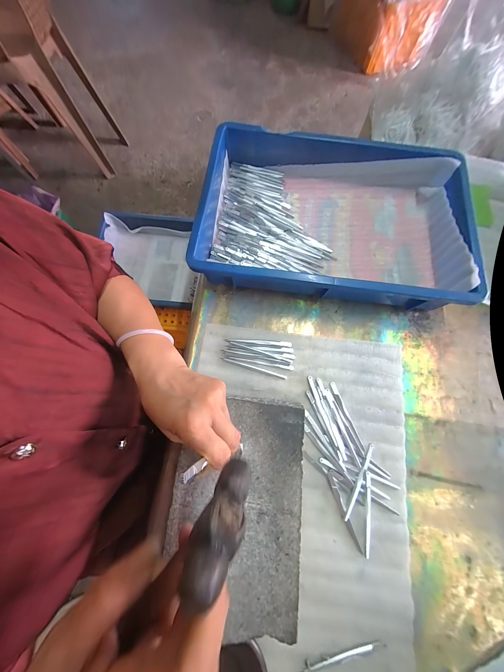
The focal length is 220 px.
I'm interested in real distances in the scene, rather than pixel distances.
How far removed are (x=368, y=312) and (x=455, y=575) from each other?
370 millimetres

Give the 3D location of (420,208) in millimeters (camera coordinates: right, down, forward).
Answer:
(332, -251, 440)

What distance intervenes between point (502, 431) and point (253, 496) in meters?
0.39

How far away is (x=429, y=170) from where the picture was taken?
1.337 feet

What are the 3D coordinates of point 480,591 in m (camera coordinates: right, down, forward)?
(0.293, 0.327, 0.285)

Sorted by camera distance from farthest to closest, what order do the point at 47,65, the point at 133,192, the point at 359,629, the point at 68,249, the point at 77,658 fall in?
the point at 133,192, the point at 47,65, the point at 359,629, the point at 68,249, the point at 77,658

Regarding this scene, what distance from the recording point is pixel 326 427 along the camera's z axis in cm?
32.6

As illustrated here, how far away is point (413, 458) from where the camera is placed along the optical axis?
1.061 feet

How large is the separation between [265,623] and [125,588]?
21.5 cm

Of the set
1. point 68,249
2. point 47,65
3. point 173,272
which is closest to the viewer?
point 68,249

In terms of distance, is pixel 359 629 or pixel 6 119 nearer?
pixel 359 629

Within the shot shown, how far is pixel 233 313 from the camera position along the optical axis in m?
0.38

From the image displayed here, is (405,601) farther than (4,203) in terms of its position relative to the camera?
Yes

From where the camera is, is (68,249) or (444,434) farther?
(444,434)

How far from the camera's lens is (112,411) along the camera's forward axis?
0.23 meters

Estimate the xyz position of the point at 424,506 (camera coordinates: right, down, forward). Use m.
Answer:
(0.240, 0.238, 0.309)

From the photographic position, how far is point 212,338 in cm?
36.6

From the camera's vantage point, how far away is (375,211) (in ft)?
1.43

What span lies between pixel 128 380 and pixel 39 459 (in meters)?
0.10

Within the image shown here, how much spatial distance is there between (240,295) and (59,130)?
1785 millimetres

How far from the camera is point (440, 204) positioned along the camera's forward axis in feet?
1.29

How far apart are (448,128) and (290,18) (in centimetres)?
142.8

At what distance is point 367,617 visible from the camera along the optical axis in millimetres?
273
